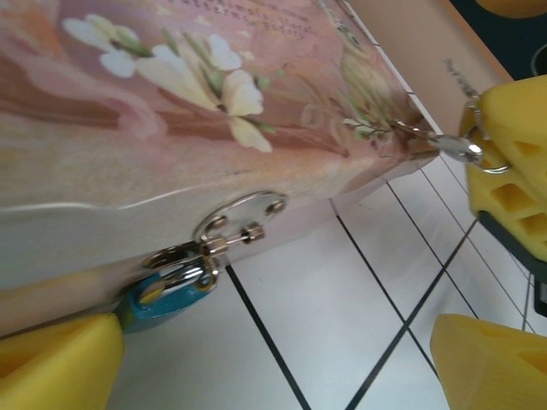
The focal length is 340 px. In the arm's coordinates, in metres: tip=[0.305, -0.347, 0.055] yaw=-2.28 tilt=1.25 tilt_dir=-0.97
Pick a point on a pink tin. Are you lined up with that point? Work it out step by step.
Pink tin: pixel (171, 128)
Going straight down, the gripper lands at: (200, 365)
Gap right in the image ≈ -0.051 m
Gap up in the image ≈ 0.012 m
Image right, in the arm's axes = (cos(yaw), sin(yaw)) = (cos(-2.28), sin(-2.28)) = (-0.651, -0.759)
Image up, in the arm's axes = (-sin(yaw), cos(yaw)) = (0.759, -0.651)
Move = gap right · image right + gap up · image up = -0.051 · (-0.651, -0.759) + 0.012 · (0.759, -0.651) = (0.042, 0.031) m
Target = tip + move = (0.305, -0.347) + (0.042, 0.031) = (0.347, -0.316) m
Length of the move = √(0.042² + 0.031²) = 0.052 m
Lined up (within 0.02 m)? 0.052 ≥ 0.02, so no
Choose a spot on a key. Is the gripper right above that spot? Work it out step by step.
Key: pixel (453, 147)
Going straight down, the gripper lands at: (200, 365)
Gap right in the image ≈ 0.028 m
Gap up in the image ≈ 0.048 m
Image right, in the arm's axes = (cos(yaw), sin(yaw)) = (cos(-2.28), sin(-2.28)) = (-0.651, -0.759)
Image up, in the arm's axes = (-sin(yaw), cos(yaw)) = (0.759, -0.651)
Move = gap right · image right + gap up · image up = 0.028 · (-0.651, -0.759) + 0.048 · (0.759, -0.651) = (0.018, -0.053) m
Target = tip + move = (0.305, -0.347) + (0.018, -0.053) = (0.323, -0.400) m
Length of the move = √(0.018² + (-0.053)²) = 0.056 m
Lined up (within 0.02 m)? 0.056 ≥ 0.02, so no
